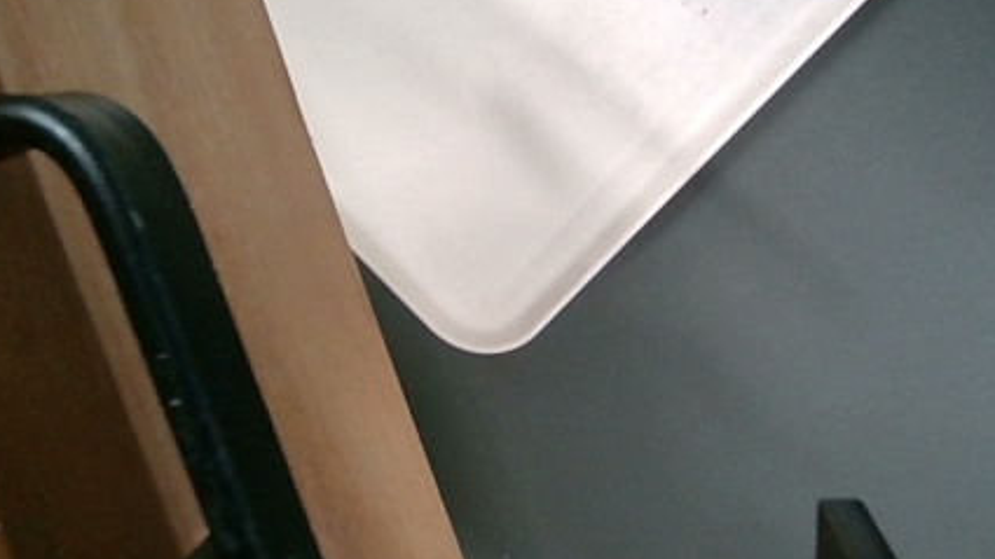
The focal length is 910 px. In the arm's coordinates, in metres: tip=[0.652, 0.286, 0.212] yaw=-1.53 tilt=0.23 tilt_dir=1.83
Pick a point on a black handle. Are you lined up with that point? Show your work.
Black handle: at (190, 375)
Spot straight below the gripper: (698, 242)
Offset right in the image ≈ -0.031 m
Offset up in the image ≈ 0.040 m (measured in the arm's xy plane; from this camera angle, the point appears below the landing spot)
Image right, in the arm's axes = (cos(yaw), sin(yaw)) = (cos(-1.53), sin(-1.53)) = (0.041, -0.999)
Image up, in the arm's axes = (-sin(yaw), cos(yaw)) = (0.999, 0.041)
Move = offset right · image right + offset up · image up = -0.031 · (0.041, -0.999) + 0.040 · (0.999, 0.041) = (0.039, 0.033) m
Goal = tip + move = (0.652, 0.286) + (0.039, 0.033) = (0.691, 0.319) m
Distance to move = √(0.039² + 0.033²) = 0.051 m
Lined up (within 0.02 m)? 0.051 ≥ 0.02, so no
